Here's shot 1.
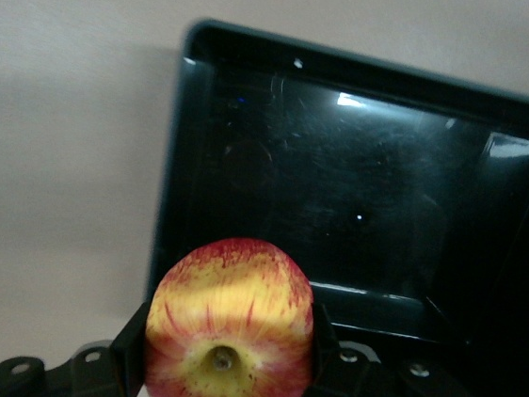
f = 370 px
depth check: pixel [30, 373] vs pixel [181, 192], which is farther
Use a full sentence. In terms of distance to the camera, between pixel [30, 373] and pixel [181, 192] the larger belongs to pixel [181, 192].
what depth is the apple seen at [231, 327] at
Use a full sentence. In this image, the depth of the apple seen at [231, 327] is roughly 11.9 centimetres.
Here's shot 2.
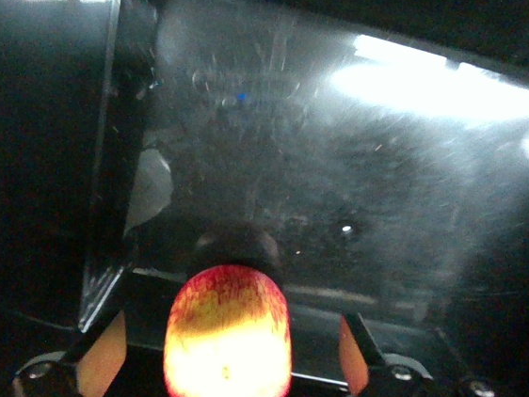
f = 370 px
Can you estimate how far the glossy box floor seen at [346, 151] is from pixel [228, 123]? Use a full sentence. Between pixel [228, 123] and the glossy box floor seen at [346, 151], the distance is 6.6 centimetres.
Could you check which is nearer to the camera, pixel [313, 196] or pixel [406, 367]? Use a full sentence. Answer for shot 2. Out of pixel [313, 196] and pixel [406, 367], closest to the camera is pixel [406, 367].
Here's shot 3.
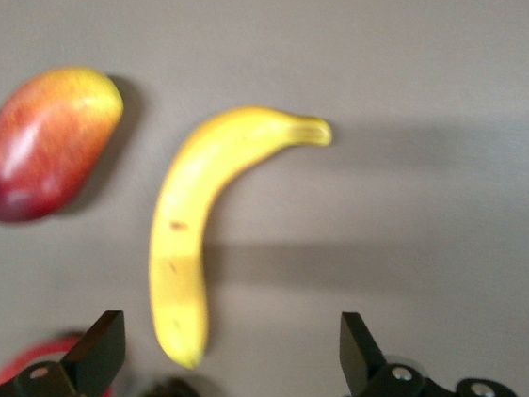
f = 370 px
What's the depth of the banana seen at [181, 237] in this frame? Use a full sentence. The picture puts the banana seen at [181, 237] at a depth of 22.5 centimetres.
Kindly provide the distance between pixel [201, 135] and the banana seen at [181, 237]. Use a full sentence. The Euclidean distance from pixel [201, 135] to the banana seen at [181, 237] measures 6.4 centimetres.
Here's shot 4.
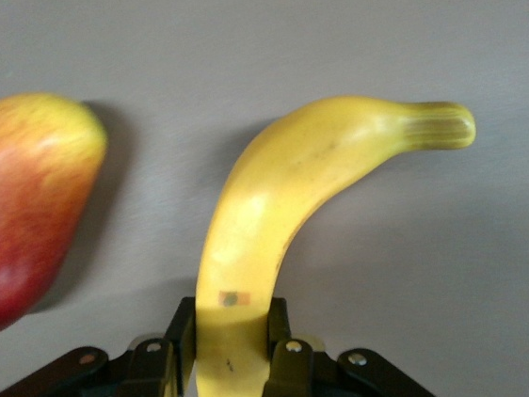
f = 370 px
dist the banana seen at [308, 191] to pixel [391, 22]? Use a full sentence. The direct distance between the banana seen at [308, 191] and pixel [391, 22] works out to 9.7 centimetres.
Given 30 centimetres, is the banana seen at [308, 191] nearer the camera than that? Yes.
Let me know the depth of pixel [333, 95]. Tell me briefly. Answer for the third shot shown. The picture puts pixel [333, 95] at a depth of 24.1 centimetres.
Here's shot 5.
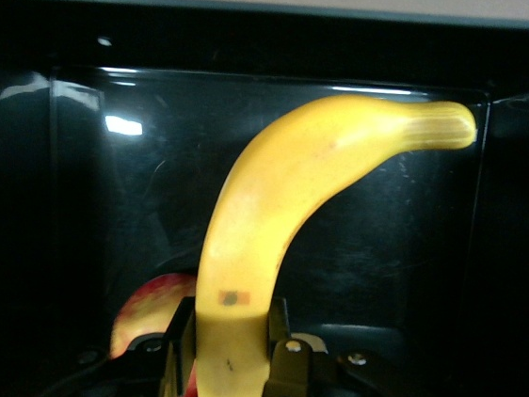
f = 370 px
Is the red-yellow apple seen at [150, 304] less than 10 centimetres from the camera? No.
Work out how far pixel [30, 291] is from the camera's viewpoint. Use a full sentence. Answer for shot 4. Seen from the camera, pixel [30, 291] lies at a depth of 15.0 centimetres.
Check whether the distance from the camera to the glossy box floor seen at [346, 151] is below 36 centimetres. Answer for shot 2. Yes.
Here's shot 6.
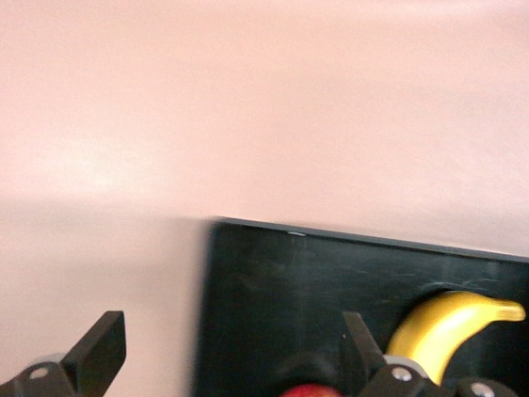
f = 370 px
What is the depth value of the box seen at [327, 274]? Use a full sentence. The box seen at [327, 274] is at a depth of 34.7 centimetres.
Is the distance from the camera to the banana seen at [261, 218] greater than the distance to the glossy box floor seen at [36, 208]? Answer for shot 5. No.
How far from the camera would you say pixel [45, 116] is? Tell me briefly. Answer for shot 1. Pixel [45, 116] lies at roughly 29.2 centimetres from the camera.
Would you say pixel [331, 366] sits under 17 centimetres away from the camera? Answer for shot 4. Yes.
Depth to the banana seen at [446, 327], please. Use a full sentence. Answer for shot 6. Measured from the camera, the banana seen at [446, 327] is 30.7 centimetres away.
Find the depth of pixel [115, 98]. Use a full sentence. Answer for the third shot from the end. The distance between the camera and pixel [115, 98] comes out to 17.8 centimetres.
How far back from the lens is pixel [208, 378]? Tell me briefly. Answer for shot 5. Pixel [208, 378] is at a depth of 14.4 centimetres.
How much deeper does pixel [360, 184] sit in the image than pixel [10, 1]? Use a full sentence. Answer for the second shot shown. The depth gap between pixel [10, 1] and the farther pixel [360, 184] is 9.8 centimetres.
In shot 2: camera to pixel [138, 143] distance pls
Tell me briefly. The camera depth at pixel [138, 143] is 19.8 centimetres.
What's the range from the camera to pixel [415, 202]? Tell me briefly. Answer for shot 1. Pixel [415, 202] has a depth from the camera of 32.5 centimetres.
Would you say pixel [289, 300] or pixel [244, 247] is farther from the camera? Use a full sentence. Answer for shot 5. Of pixel [289, 300] and pixel [244, 247], the more distant from the viewpoint is pixel [289, 300].
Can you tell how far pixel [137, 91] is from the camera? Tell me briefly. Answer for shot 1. Pixel [137, 91] has a depth from the camera of 28.9 centimetres.
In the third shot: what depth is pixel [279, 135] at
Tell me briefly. Pixel [279, 135] lies at roughly 22.2 centimetres from the camera.
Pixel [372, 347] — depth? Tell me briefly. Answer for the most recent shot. In camera coordinates, pixel [372, 347] has a depth of 12.3 centimetres.
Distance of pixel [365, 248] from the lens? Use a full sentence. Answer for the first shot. Judging by eye, pixel [365, 248] is 33.6 centimetres from the camera.
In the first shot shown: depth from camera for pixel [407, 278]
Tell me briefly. Looking through the camera, pixel [407, 278] is about 34.7 centimetres away.
